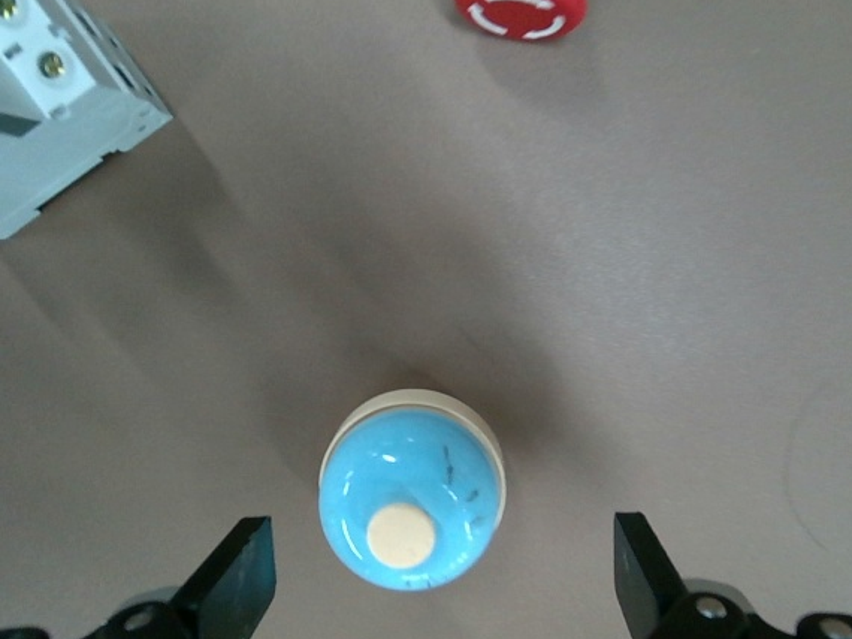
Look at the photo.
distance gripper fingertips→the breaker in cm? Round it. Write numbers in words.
Fifteen centimetres

